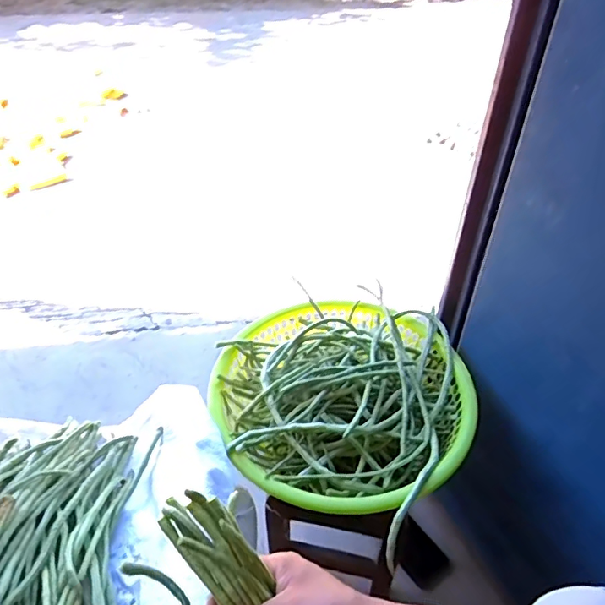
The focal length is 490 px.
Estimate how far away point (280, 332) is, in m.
0.65
